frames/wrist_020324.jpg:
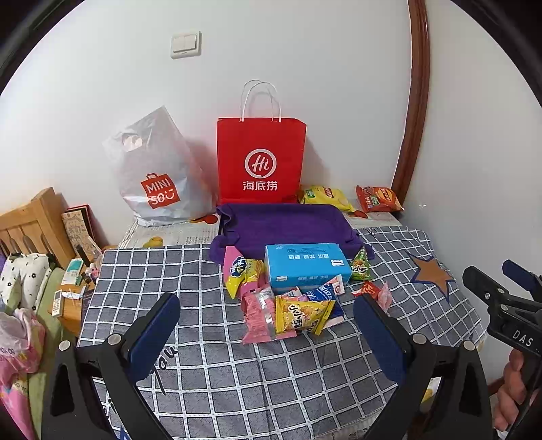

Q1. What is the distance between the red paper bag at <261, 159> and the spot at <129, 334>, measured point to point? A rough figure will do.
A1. I get 0.52m.

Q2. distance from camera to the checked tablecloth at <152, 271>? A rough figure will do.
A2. The camera is 0.40m from the checked tablecloth at <152, 271>.

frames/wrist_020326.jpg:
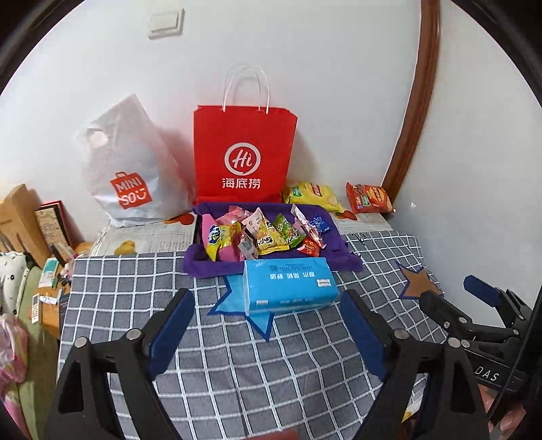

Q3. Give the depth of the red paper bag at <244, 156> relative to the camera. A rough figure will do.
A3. The depth is 0.46m.

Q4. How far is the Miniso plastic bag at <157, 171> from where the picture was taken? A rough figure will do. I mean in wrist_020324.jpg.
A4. Around 0.44m.

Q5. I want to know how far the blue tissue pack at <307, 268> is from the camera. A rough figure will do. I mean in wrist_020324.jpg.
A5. Looks like 0.36m.

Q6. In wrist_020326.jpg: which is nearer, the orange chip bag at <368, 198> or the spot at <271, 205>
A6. The spot at <271, 205>, it seems.

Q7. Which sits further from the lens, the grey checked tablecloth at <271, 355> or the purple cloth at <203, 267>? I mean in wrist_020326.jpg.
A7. The purple cloth is deeper.

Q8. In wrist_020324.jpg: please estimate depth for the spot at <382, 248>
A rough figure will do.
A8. The spot at <382, 248> sits about 0.50m away.

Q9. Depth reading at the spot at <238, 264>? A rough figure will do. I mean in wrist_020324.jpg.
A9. Maybe 0.35m.

